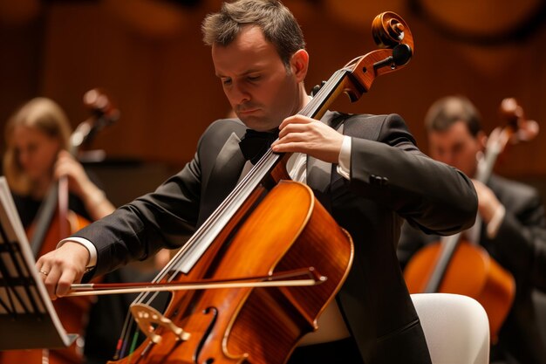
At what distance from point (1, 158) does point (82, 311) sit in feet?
5.69

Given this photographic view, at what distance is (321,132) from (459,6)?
4.70m

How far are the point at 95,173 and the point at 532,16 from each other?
202 cm

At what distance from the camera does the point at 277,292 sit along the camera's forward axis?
239cm

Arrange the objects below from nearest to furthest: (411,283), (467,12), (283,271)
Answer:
(283,271), (411,283), (467,12)

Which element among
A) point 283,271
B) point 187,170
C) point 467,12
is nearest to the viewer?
point 283,271

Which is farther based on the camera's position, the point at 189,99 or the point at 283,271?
the point at 189,99

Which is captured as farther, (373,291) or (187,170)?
(187,170)

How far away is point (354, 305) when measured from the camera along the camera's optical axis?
2697 mm

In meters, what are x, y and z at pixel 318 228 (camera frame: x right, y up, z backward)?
(0.07, -0.07, -2.47)

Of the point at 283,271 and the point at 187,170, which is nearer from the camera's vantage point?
the point at 283,271

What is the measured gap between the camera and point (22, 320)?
2473mm

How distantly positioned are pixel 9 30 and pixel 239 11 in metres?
5.43

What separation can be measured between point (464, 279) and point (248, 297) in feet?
10.3

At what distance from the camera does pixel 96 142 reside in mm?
8000

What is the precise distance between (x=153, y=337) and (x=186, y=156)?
5.64 metres

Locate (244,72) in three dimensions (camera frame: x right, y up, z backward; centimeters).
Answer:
(-5, 19, -289)

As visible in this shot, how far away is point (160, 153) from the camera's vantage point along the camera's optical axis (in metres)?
8.11

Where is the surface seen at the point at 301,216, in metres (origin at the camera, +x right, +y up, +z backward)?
(0.04, -0.05, -2.47)

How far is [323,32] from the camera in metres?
7.73

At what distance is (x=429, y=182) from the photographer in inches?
102

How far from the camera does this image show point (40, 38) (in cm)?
830

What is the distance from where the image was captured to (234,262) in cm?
254
